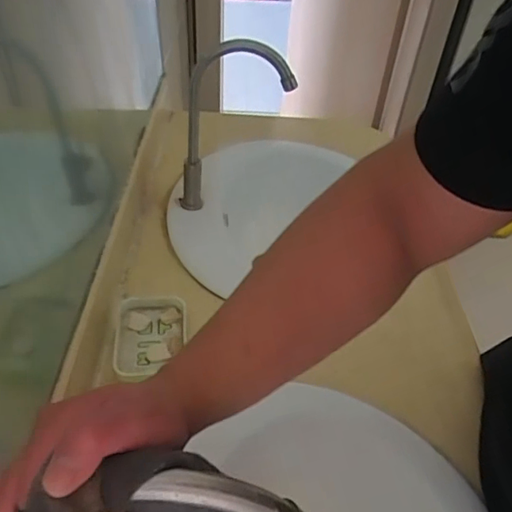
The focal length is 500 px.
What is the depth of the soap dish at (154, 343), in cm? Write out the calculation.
Endpoints: (142, 297), (142, 378)
True span ≈ 11.3 cm
Span in pixels = 378 − 297 = 81 px
Distance = focal length × true span ÷ span in pixels = 500 × 11.3 ÷ 81 = 69.8 cm
